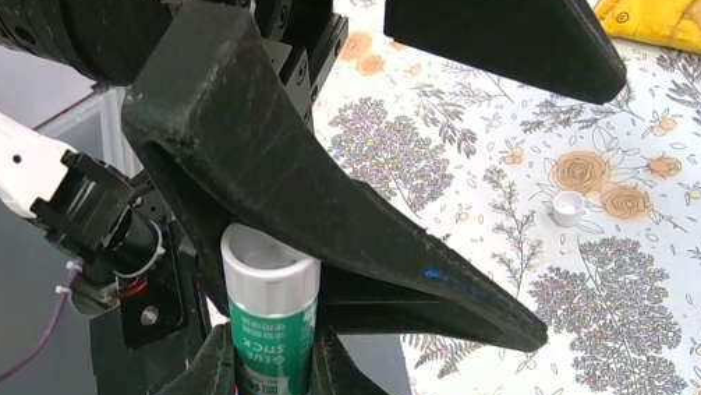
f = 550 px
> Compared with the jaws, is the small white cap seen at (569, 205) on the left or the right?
Right.
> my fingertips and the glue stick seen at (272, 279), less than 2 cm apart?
No.
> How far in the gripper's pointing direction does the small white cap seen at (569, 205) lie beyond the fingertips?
21.5 cm.
